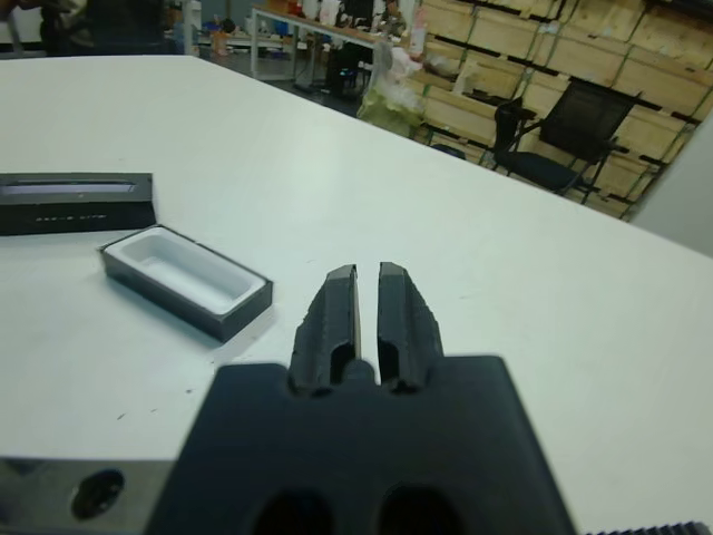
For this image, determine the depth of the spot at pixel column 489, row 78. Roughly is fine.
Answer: 2.52 m
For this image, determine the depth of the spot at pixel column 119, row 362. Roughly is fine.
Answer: 0.18 m
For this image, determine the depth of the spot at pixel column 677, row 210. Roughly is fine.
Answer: 2.04 m
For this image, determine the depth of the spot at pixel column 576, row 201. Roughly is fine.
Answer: 2.28 m
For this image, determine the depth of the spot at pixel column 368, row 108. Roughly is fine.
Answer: 2.35 m
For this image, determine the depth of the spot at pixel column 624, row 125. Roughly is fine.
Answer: 2.11 m
